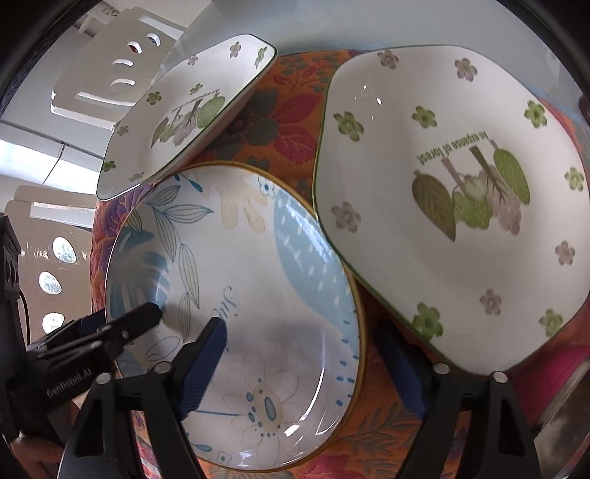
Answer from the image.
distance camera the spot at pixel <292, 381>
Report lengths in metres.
Approximately 0.114 m.

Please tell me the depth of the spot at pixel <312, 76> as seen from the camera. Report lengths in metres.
Approximately 0.133 m.

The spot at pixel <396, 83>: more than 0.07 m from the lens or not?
Yes.

